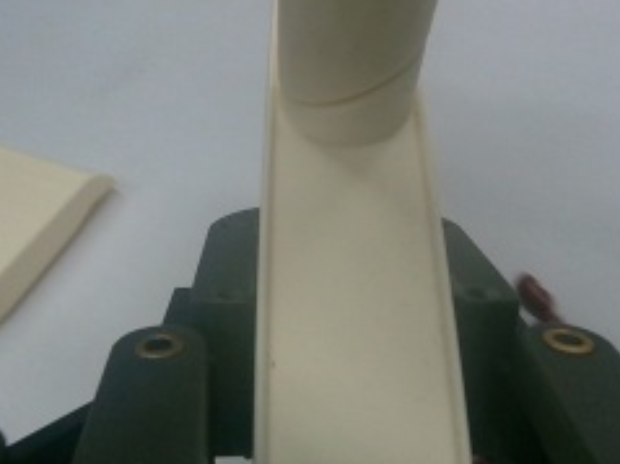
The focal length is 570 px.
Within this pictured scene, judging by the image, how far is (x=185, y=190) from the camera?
24.8cm

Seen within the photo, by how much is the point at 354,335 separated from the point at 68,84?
0.996 ft

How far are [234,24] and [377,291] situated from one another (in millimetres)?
282

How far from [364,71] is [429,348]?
41mm

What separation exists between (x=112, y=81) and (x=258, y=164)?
0.122 metres

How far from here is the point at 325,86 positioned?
8.8cm

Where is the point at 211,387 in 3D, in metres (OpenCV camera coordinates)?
(-0.013, 0.020, 0.070)

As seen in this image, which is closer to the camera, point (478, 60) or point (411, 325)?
point (411, 325)

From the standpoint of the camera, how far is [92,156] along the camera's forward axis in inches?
10.90

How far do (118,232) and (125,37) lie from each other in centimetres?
15.7

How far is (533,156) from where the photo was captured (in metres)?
0.222

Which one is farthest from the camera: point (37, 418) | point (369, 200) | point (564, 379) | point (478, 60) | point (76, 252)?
point (478, 60)

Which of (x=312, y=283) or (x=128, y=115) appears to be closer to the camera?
(x=312, y=283)

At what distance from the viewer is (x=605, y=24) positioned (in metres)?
0.261

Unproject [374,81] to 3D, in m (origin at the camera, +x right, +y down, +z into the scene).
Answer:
(0.010, -0.023, 0.087)

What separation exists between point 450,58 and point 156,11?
0.190m

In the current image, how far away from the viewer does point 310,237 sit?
8.3cm

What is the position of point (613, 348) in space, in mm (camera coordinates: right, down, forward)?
(39, 15, 73)

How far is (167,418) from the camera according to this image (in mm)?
59

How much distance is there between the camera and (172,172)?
0.845 feet

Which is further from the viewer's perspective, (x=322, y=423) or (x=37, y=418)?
(x=37, y=418)

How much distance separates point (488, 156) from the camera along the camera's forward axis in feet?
0.741

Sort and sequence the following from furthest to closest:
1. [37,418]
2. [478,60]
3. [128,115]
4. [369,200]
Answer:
[128,115]
[478,60]
[37,418]
[369,200]
